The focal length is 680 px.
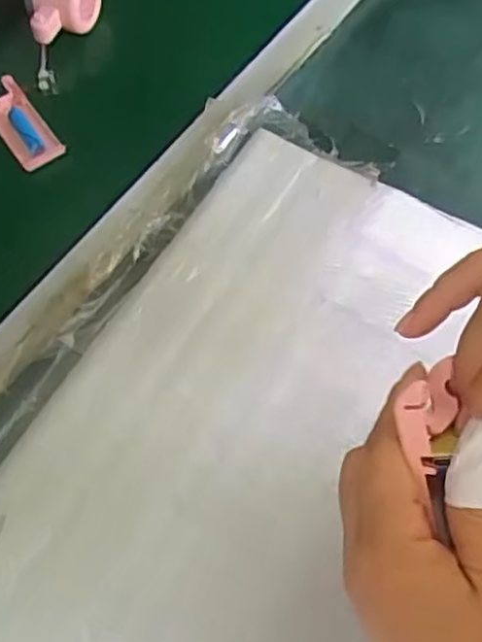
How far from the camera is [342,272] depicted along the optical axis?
553mm

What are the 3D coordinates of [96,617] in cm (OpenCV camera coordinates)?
(-9.5, 19.6, 45.5)

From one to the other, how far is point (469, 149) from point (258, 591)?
42.6cm

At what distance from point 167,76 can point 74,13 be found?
269mm

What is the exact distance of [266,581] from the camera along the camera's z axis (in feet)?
1.535

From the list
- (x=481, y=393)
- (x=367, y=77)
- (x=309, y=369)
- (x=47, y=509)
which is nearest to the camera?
(x=481, y=393)

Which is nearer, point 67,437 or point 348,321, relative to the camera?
point 67,437

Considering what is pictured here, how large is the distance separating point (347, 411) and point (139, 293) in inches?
7.28

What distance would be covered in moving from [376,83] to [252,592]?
475 millimetres

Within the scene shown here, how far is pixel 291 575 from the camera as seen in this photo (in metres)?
0.470

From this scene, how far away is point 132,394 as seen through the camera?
49.5cm

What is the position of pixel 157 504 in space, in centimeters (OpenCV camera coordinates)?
(-5.8, 12.9, 47.8)

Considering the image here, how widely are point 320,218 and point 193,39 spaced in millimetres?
433

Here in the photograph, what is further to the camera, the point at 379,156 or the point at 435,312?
the point at 379,156

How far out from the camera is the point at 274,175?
577 mm

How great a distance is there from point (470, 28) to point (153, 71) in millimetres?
408

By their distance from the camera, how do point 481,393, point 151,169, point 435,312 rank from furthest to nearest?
point 151,169 → point 435,312 → point 481,393

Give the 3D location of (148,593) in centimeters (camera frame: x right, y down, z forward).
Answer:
(-6.2, 18.4, 46.1)

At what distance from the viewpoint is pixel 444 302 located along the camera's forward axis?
0.879ft

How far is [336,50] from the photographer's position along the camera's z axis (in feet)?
2.165

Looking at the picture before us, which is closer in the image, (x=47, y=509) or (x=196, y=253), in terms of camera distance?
(x=47, y=509)

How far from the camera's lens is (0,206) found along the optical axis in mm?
1032

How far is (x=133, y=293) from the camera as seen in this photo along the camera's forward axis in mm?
534
